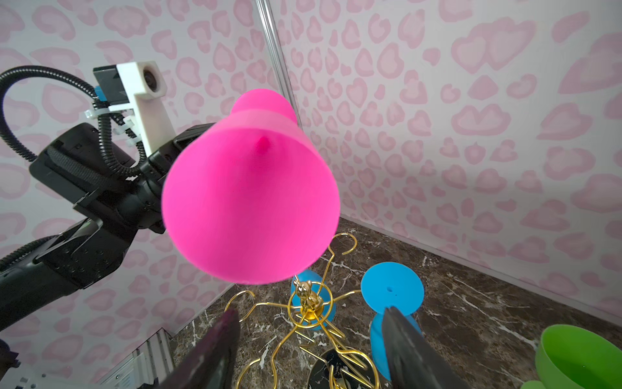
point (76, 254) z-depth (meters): 0.243
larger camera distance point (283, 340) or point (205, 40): point (205, 40)
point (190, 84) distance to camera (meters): 0.637
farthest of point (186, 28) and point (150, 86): point (186, 28)
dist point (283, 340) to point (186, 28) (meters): 0.818
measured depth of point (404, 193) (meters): 0.688
